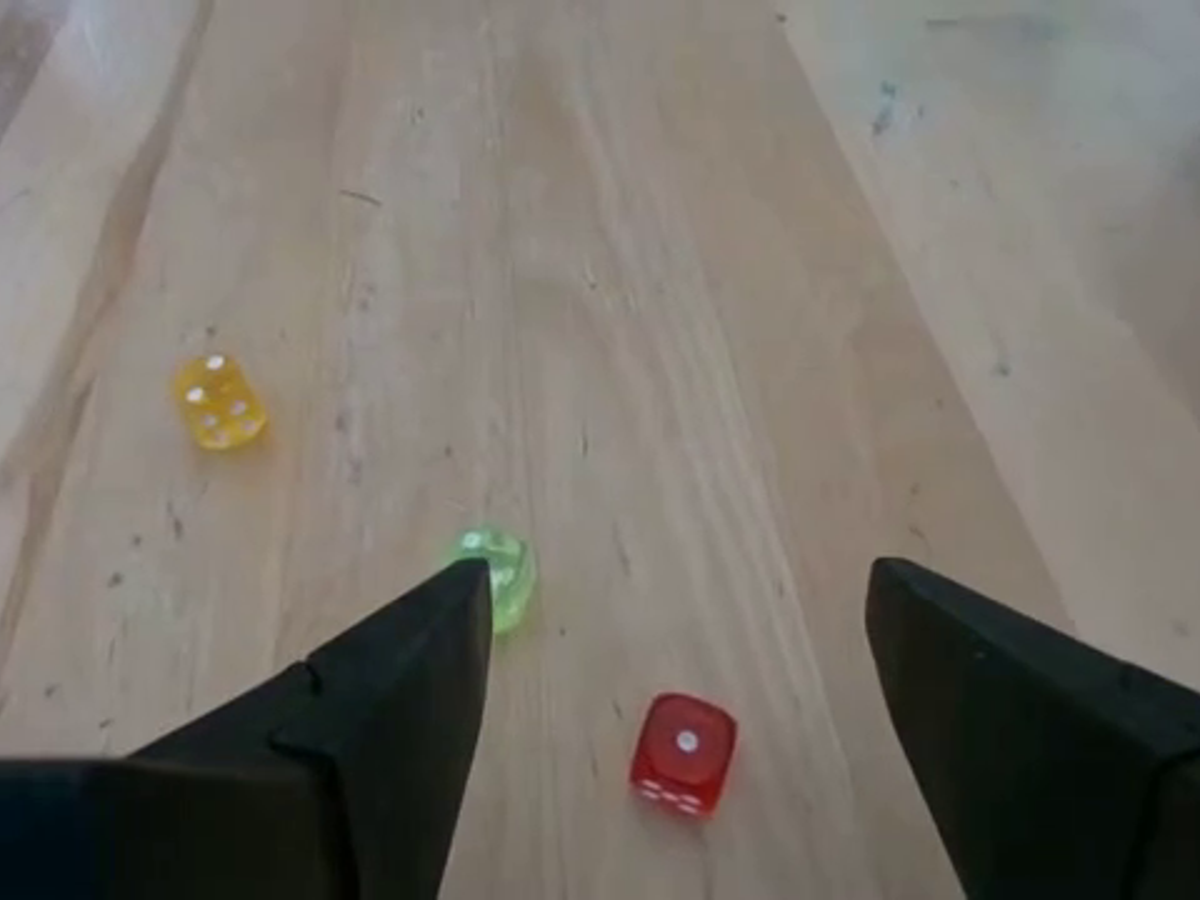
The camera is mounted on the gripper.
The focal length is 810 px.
Operator: gripper aperture needed for the small yellow die at pixel (x=218, y=398)? (in mm) Reply in plain English.
Robot: The small yellow die at pixel (x=218, y=398) has a width of 14 millimetres.
Operator: which one is more distant the small red die at pixel (x=686, y=753) or the small yellow die at pixel (x=218, y=398)
Reply in plain English.
Robot: In terms of distance to the camera, between the small red die at pixel (x=686, y=753) and the small yellow die at pixel (x=218, y=398) the larger belongs to the small yellow die.
